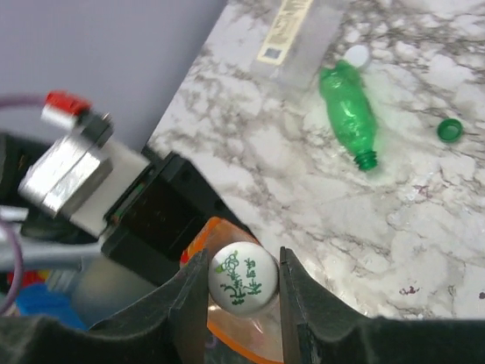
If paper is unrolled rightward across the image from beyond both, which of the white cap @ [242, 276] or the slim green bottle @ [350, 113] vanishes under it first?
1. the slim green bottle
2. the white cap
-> 2. the white cap
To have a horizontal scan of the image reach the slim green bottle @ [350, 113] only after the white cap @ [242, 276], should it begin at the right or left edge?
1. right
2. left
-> 2. left
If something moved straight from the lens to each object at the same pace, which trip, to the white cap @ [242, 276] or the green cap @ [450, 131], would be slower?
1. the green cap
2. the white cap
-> 1. the green cap
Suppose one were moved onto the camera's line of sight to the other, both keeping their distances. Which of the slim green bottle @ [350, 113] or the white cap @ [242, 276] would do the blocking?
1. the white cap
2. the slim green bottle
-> 1. the white cap
